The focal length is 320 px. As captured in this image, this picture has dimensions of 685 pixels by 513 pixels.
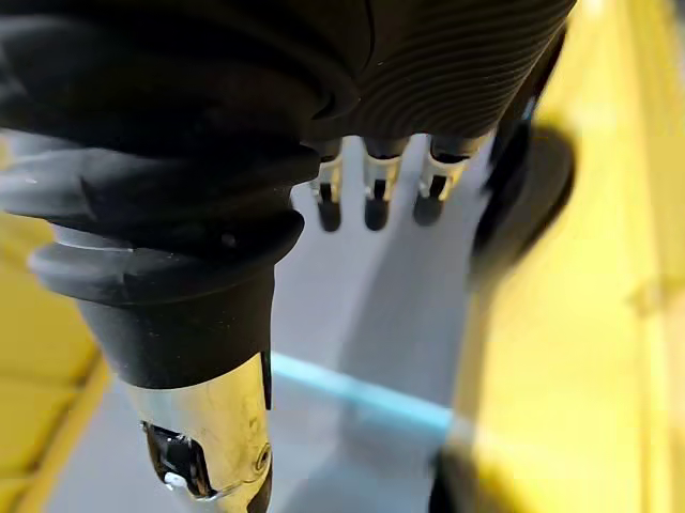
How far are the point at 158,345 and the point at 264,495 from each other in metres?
0.087

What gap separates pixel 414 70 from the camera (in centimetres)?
6.7

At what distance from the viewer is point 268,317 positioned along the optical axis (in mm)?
77

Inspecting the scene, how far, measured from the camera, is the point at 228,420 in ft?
0.279

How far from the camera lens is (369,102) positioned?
0.075 metres

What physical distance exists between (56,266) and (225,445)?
64 millimetres

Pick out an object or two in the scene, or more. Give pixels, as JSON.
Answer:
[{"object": "dark housing", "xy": [523, 204]}]

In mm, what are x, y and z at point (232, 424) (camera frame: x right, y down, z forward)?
(-27, 42, 86)

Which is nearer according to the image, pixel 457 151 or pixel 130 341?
pixel 130 341

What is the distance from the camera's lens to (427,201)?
0.523ft

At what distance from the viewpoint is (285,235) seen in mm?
66

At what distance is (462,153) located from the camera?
0.118 metres

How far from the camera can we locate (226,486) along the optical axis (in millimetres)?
95

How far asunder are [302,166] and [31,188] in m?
0.041

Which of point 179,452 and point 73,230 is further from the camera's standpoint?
point 179,452

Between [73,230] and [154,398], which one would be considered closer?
[73,230]

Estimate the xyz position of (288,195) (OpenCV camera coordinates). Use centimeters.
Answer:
(-1.0, -1.6, 7.0)
